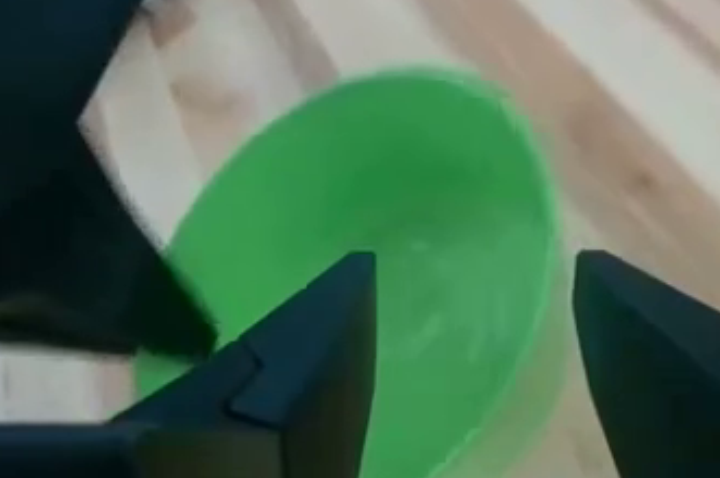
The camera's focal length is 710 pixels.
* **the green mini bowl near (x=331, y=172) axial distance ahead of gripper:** 3.6 in
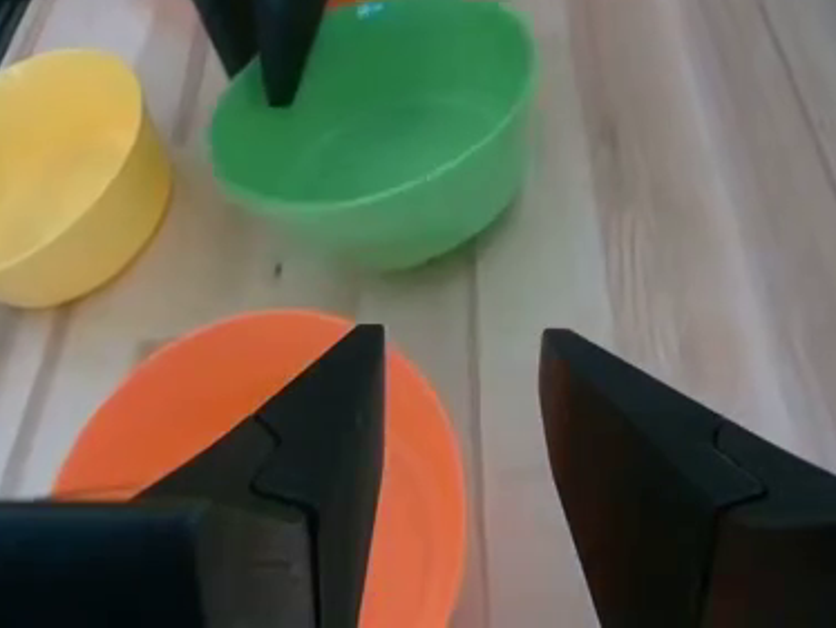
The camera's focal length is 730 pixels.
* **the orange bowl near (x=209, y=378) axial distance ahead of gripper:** 4.0 in
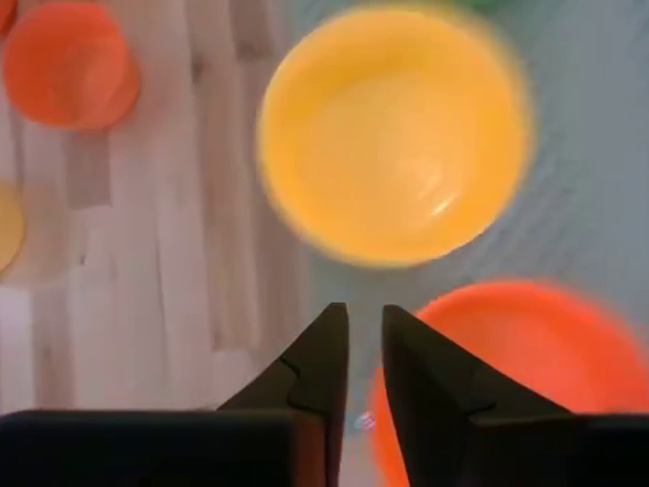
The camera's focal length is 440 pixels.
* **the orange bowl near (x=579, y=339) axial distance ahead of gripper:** 3.0 in
